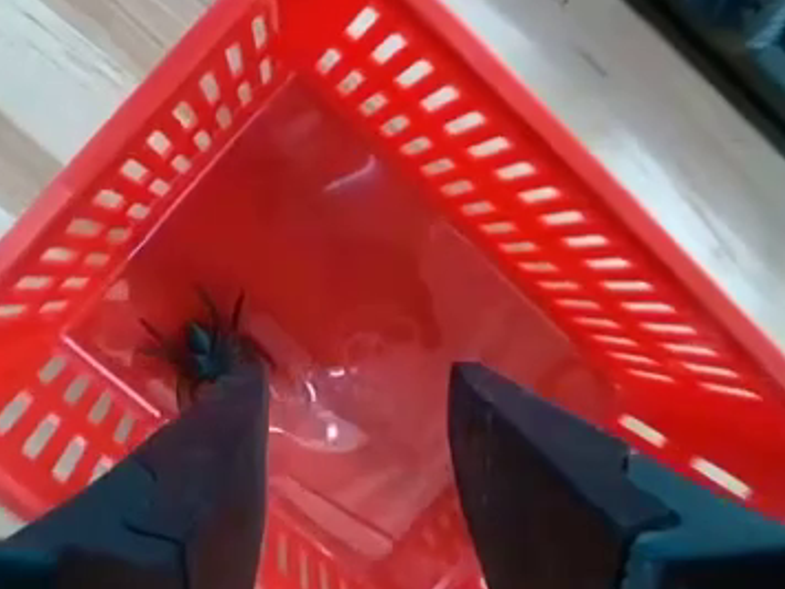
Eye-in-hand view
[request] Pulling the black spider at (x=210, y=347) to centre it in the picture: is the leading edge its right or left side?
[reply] right
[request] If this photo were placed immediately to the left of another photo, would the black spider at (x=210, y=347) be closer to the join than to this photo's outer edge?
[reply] no
